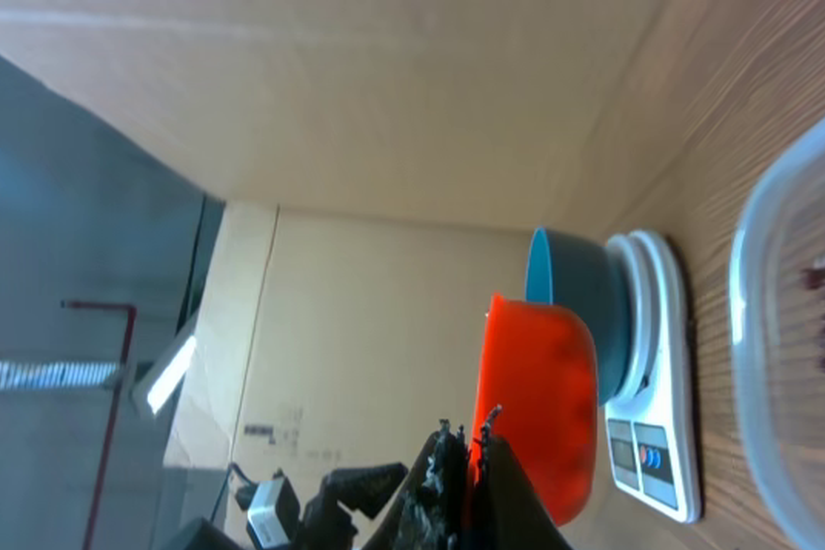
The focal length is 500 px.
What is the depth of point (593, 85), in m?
0.597
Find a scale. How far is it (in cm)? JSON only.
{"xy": [647, 413], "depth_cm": 37.9}
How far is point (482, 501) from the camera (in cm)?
7.2
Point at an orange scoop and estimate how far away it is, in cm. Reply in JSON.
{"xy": [537, 372], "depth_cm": 11.7}
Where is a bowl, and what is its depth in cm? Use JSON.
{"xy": [574, 275], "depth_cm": 36.7}
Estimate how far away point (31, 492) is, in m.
3.001
